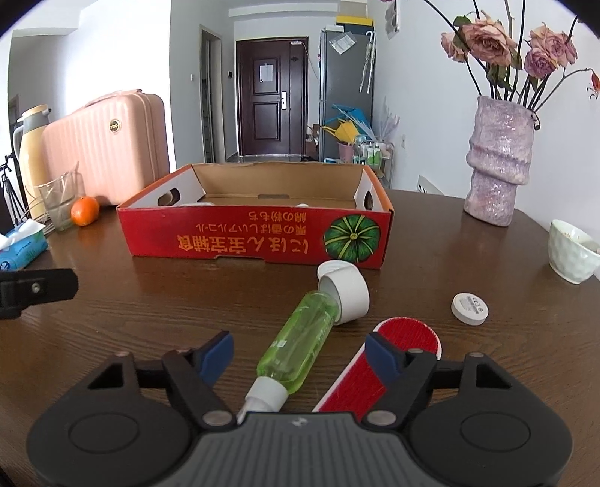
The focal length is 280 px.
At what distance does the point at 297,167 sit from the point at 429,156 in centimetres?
106.2

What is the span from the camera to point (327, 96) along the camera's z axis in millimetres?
2474

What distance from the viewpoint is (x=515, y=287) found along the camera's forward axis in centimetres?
27.5

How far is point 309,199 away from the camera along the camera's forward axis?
48.4 cm

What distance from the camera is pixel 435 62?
95.9cm

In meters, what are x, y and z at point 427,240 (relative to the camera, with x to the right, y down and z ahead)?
(0.180, -0.043, 0.370)

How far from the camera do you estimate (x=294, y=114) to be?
13.228 ft

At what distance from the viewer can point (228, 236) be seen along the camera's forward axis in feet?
0.964

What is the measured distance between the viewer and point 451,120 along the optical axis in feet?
3.059

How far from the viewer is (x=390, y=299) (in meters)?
0.262

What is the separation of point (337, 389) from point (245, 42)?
497.8 centimetres

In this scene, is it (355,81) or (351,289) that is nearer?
(351,289)

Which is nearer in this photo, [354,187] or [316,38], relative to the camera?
[354,187]

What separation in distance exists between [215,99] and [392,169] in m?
2.915

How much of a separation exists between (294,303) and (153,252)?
19.7 cm

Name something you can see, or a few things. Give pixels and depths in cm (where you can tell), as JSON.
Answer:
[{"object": "red box", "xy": [255, 239], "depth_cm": 29.4}, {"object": "green bottle", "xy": [300, 337]}]

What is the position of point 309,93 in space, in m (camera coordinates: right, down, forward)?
(0.125, -2.826, 3.812)

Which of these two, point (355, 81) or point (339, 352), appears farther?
point (355, 81)
